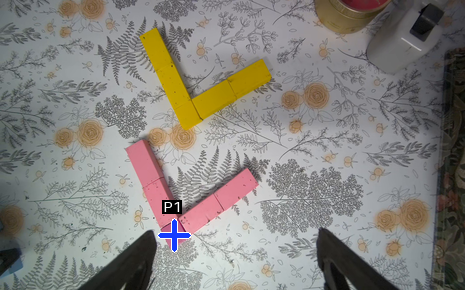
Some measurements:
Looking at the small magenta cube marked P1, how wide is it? About 3.0 centimeters across.
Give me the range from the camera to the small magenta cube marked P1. 23.4 centimeters from the camera.
